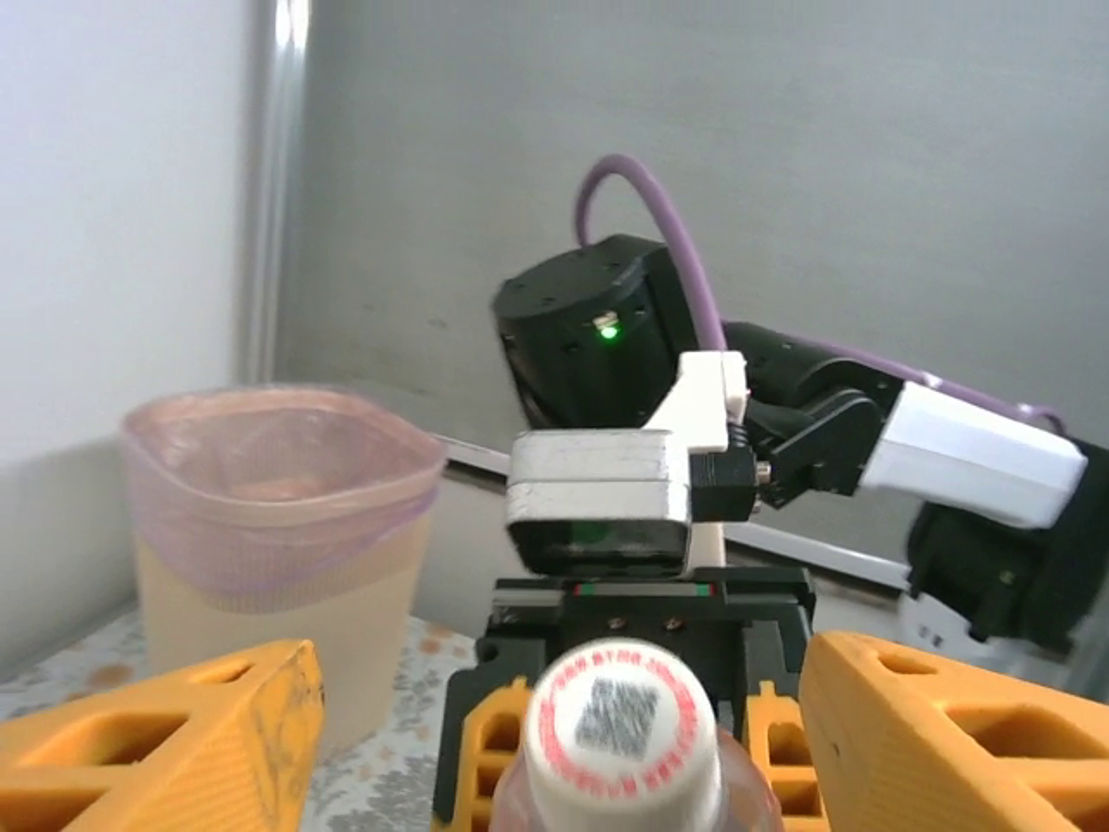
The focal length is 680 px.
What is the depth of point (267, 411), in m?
0.716
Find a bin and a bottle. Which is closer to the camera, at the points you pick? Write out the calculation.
Bin: at (283, 501), depth ≈ 49.5 cm
Bottle: at (626, 753), depth ≈ 9.5 cm
Compare the depths: 9.5 < 49.5
Answer: bottle
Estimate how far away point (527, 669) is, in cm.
18.6
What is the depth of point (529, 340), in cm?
23.4
